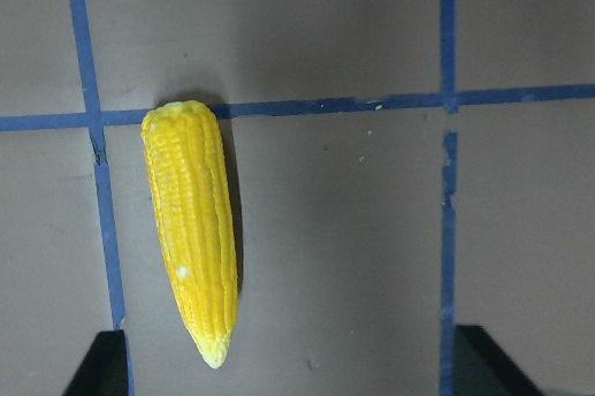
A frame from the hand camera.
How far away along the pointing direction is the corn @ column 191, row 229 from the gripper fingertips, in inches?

6.9 inches in the pointing direction.

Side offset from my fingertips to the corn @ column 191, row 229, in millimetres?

Roughly 46 millimetres left.

